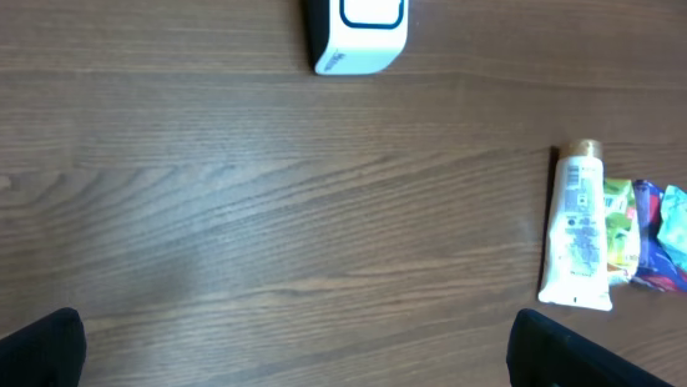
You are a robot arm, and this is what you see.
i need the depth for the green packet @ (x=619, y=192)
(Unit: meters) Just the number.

0.511

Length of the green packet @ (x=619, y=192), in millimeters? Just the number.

129

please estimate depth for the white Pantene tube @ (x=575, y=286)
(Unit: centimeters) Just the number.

48.5

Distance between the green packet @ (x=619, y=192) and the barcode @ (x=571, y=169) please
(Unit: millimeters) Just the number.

67

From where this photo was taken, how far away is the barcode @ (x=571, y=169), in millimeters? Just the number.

514

